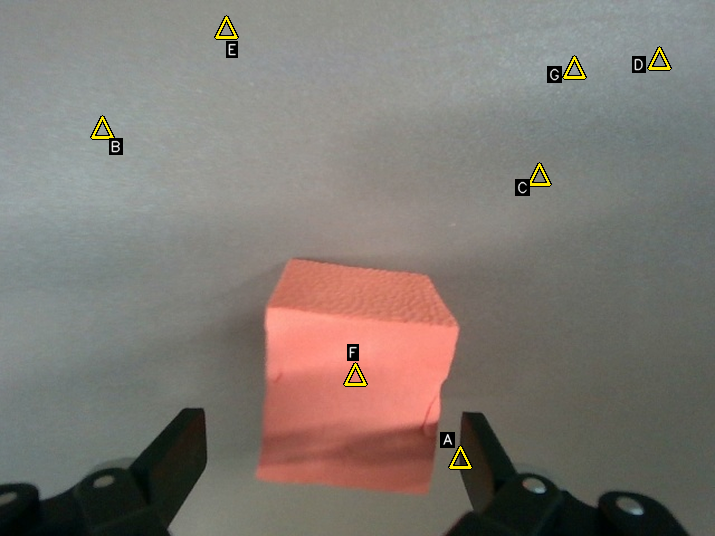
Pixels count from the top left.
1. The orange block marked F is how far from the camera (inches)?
5.1 in.
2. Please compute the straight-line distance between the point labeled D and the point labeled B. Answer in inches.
8.4 in.
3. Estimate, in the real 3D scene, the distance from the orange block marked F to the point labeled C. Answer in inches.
4.3 in.
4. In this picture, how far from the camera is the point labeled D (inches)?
6.3 in.
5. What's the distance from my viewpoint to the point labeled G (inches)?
6.3 in.
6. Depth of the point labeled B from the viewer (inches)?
6.5 in.
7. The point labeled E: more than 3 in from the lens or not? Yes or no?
Yes.
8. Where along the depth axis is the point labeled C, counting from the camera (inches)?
6.8 in.
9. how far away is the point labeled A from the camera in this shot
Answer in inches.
5.9 in.
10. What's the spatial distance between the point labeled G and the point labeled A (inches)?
5.9 in.
